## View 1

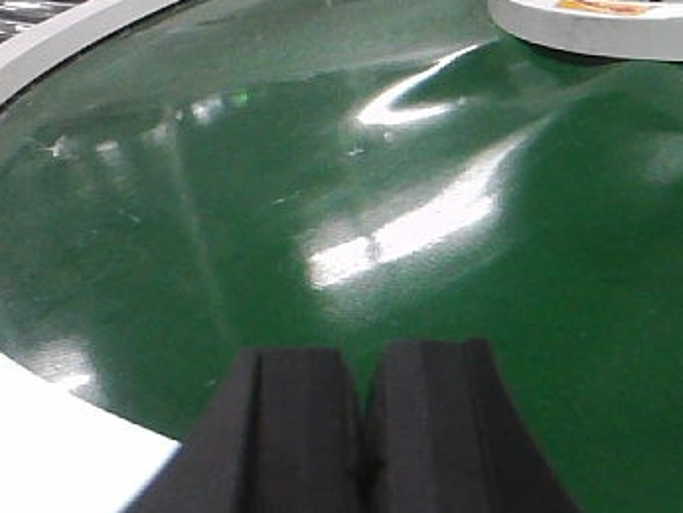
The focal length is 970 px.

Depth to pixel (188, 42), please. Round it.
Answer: About 106 centimetres
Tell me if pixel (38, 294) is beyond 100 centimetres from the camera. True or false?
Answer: False
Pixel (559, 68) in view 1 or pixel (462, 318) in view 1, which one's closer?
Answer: Pixel (462, 318) in view 1
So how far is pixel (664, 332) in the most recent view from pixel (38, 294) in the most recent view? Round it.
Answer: About 35 centimetres
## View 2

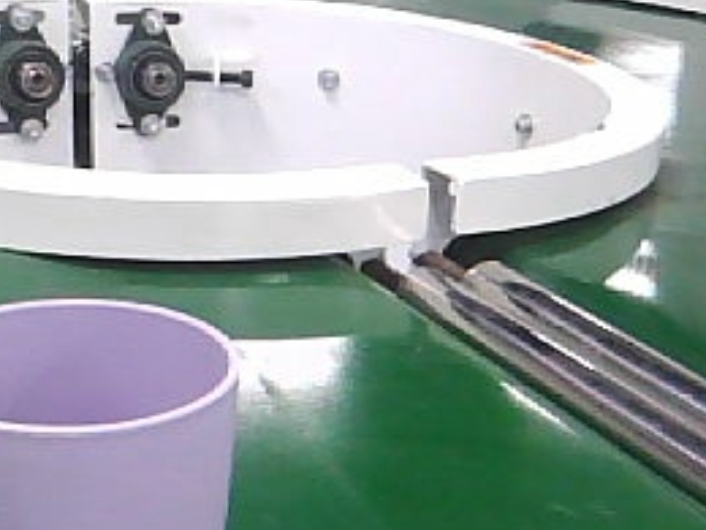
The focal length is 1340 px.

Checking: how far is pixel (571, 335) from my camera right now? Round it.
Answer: About 62 centimetres
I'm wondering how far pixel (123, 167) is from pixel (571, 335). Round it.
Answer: About 64 centimetres
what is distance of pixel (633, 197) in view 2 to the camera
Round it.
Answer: About 85 centimetres
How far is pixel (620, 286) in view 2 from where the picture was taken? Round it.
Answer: About 69 centimetres
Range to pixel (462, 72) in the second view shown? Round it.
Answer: About 112 centimetres
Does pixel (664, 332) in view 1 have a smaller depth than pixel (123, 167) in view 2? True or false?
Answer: True
